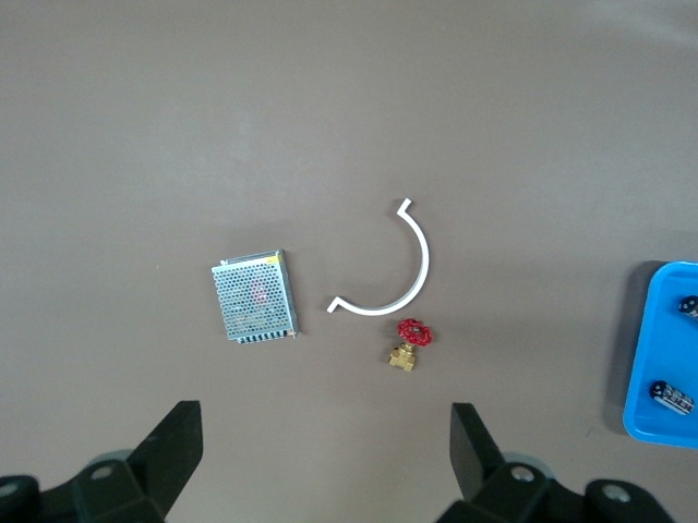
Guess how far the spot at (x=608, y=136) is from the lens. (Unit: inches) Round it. 23in
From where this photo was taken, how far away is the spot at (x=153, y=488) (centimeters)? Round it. 12cm
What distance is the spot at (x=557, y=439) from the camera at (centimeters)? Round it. 64cm
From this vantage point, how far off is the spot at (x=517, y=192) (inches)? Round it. 24in
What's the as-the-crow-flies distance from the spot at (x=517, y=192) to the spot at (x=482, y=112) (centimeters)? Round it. 12cm
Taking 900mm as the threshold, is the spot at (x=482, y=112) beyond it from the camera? no
